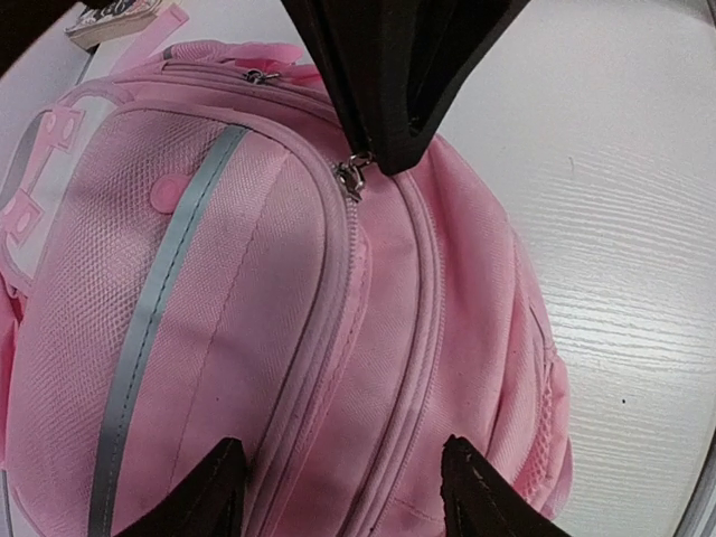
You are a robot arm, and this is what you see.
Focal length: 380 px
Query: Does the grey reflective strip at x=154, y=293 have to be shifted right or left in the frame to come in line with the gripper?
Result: right
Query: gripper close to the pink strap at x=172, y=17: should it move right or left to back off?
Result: right
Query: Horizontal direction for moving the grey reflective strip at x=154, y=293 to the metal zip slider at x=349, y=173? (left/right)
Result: right
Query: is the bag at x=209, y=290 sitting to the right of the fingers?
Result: no
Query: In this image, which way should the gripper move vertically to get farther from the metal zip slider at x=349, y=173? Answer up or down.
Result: down
